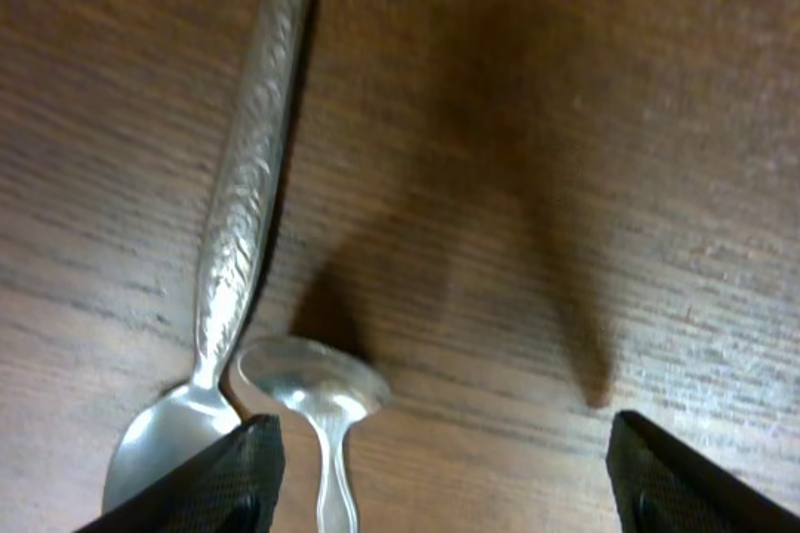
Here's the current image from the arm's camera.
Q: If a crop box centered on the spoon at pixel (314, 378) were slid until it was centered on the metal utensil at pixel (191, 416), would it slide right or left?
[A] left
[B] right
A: A
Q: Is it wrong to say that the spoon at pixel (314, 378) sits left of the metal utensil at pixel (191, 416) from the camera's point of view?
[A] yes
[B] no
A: A
